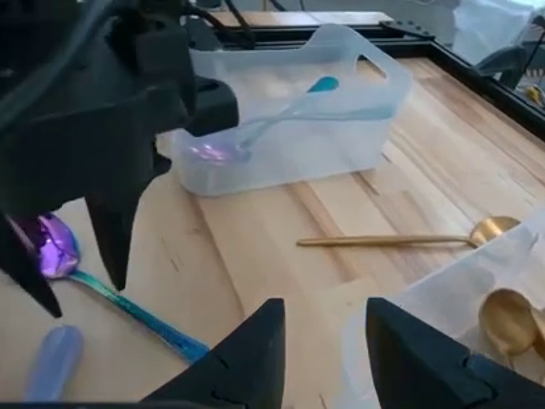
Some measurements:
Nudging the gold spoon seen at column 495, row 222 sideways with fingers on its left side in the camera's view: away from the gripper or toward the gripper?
away from the gripper

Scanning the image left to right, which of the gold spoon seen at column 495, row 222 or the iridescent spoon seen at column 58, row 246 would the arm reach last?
the gold spoon

